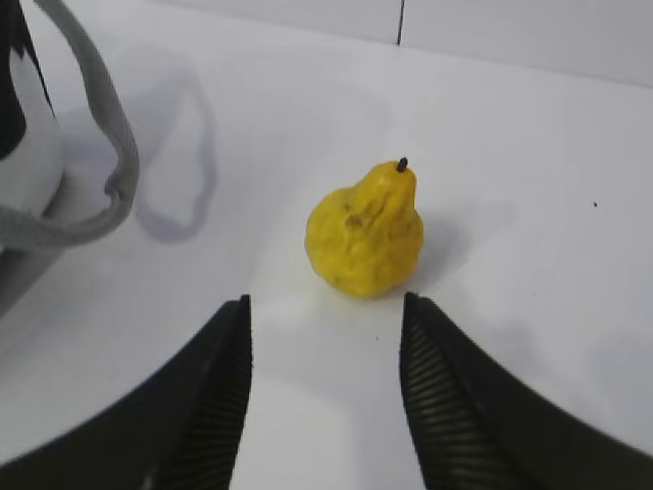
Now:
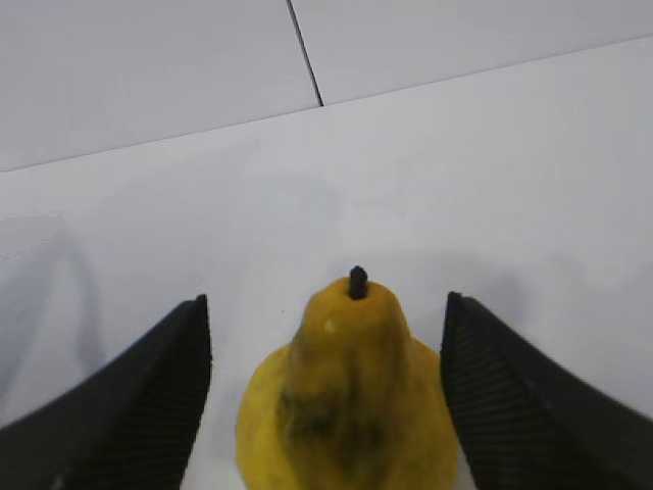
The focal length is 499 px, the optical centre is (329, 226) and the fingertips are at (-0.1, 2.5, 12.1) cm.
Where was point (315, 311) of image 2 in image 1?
[377, 171]
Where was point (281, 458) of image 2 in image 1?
[337, 231]
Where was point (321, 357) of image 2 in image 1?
[373, 192]
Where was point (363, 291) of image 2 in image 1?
[403, 170]
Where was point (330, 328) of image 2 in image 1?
[382, 180]
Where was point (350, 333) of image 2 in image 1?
[390, 185]
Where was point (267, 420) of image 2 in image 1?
[333, 214]
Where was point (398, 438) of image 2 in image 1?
[390, 239]
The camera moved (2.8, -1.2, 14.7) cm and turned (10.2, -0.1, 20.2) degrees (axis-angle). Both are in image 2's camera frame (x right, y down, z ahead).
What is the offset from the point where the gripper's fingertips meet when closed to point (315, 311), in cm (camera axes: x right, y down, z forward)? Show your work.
In image 1: (377, 171)
Lens distortion: small
With the camera's turn undone = (377, 171) rotated by (-10.2, 0.1, -20.2) degrees = (371, 245)
Shift in y = 245 - 311 = -66 px
Pixels from centre = 245 - 226 = 19 px
Depth = (focal length * move down - pixels from centre * move ahead) / shift = (499 * (-1.2) - 19 * 14.7) / (-66) = (-598.8 - 279.3) / (-66) = -878.1 / (-66) = 13.3 cm
Right of the camera = (x - centre x) * depth / focal length = (315 - 329) * 13.3 / 499 = -0.4 cm
Down from the camera = (y - centre y) * depth / focal length = (311 - 226) * 13.3 / 499 = 2.3 cm
From the fingertips = (right, down, depth) - fingertips = (-0.4, 2.3, 13.3) - (-0.1, 2.5, 12.1) = (-0.3, -0.2, 1.2) cm
Is that point where the fingertips would close? maybe
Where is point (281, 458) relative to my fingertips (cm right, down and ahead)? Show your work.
In image 1: (337, 231)
Lens distortion: small
With the camera's turn undone = (337, 231) rotated by (-10.2, 0.1, -20.2) degrees = (355, 316)
Shift in y = 316 - 458 = -142 px
Pixels from centre = 316 - 226 = 90 px
Depth = (focal length * move down - pixels from centre * move ahead) / shift = (499 * (-1.2) - 90 * 14.7) / (-142) = (-598.8 - 1323) / (-142) = -1921.8 / (-142) = 13.5 cm
Right of the camera = (x - centre x) * depth / focal length = (281 - 329) * 13.5 / 499 = -1.3 cm
Down from the camera = (y - centre y) * depth / focal length = (458 - 226) * 13.5 / 499 = 6.3 cm
From the fingertips = (right, down, depth) - fingertips = (-1.3, 6.3, 13.5) - (-0.1, 2.5, 12.1) = (-1.2, 3.8, 1.4) cm
Is that point where the fingertips would close? no
